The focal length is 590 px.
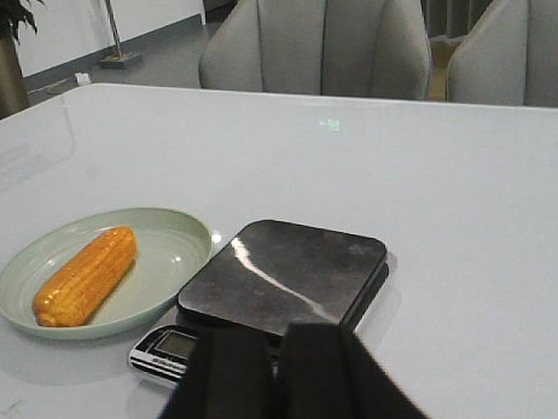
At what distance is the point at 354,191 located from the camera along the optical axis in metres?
0.677

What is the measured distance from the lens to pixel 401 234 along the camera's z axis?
22.99 inches

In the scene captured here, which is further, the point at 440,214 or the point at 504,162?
the point at 504,162

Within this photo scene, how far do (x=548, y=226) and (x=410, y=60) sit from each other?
0.594 meters

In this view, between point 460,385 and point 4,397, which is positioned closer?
point 460,385

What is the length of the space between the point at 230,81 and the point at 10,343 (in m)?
0.872

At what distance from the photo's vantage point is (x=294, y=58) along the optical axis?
1.282 meters

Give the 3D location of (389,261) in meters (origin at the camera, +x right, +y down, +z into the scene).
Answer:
(0.097, 0.045, 0.524)

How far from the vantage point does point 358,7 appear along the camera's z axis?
1200 millimetres

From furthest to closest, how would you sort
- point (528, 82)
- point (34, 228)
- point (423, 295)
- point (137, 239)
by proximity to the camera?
point (528, 82) → point (34, 228) → point (137, 239) → point (423, 295)

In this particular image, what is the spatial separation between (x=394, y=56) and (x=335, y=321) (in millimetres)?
814

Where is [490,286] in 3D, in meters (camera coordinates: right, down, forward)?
(0.175, 0.064, 0.500)

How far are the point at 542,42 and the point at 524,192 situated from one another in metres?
0.545

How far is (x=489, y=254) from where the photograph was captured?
54.1cm

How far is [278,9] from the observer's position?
1.264 m

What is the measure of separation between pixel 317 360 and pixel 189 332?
1.178ft

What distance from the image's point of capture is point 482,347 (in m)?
0.439

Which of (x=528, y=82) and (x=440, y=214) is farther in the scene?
(x=528, y=82)

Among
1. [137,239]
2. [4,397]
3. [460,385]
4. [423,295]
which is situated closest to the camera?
[460,385]

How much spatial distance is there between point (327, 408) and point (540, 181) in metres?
0.627

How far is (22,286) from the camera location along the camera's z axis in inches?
21.54

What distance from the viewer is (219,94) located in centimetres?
106.0

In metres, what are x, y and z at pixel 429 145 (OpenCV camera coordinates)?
(0.192, -0.082, 0.768)
